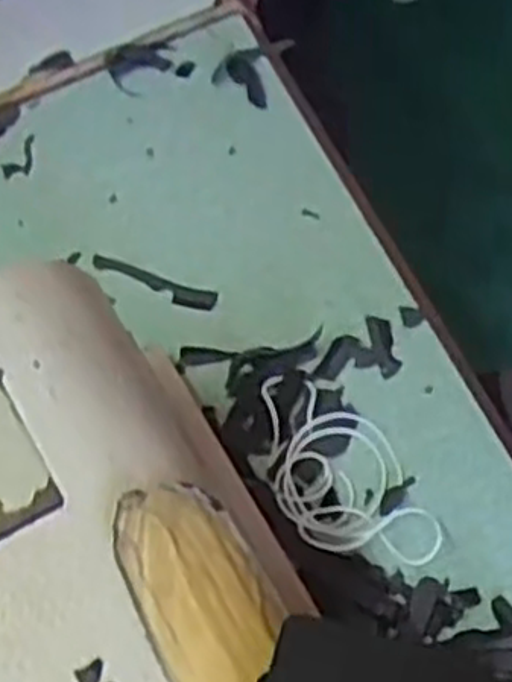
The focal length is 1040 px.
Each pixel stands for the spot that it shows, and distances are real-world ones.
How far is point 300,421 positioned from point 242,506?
0.054 m

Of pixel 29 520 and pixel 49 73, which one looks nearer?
pixel 29 520

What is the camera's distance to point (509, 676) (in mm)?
431

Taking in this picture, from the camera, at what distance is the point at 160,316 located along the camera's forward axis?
0.540 metres

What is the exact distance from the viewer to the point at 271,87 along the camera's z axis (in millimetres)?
605

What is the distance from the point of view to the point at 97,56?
0.616m

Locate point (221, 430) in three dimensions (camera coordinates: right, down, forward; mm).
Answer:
(-17, 44, 505)

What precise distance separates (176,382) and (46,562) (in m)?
0.191

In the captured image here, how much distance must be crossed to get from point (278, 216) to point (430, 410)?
140 mm

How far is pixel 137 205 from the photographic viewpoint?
574 millimetres

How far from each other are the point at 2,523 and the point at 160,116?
0.324m

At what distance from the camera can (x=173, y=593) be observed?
1.046ft

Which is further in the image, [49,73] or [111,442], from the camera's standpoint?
[49,73]

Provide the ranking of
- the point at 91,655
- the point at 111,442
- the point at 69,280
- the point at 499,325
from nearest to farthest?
the point at 91,655 < the point at 111,442 < the point at 69,280 < the point at 499,325

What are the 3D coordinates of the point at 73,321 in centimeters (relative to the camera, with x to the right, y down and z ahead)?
(-6.4, -0.6, 37.6)

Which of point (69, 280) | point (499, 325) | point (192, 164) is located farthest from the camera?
point (499, 325)

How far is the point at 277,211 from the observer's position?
22.28 inches

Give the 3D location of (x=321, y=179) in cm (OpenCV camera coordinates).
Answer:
(3.6, -8.5, 57.0)

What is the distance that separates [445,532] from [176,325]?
17.3cm

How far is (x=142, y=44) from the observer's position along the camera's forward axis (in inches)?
24.54

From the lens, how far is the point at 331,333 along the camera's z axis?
0.524m

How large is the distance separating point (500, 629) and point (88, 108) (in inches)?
14.44

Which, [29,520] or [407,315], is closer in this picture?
[29,520]
